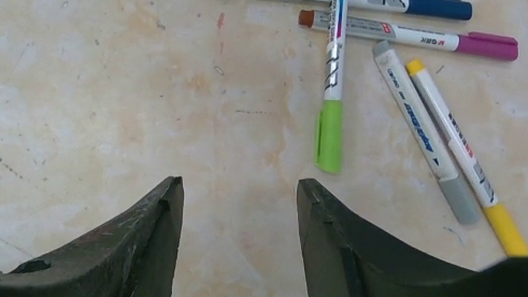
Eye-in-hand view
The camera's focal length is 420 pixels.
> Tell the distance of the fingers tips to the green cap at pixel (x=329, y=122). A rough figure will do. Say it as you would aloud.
eleven centimetres
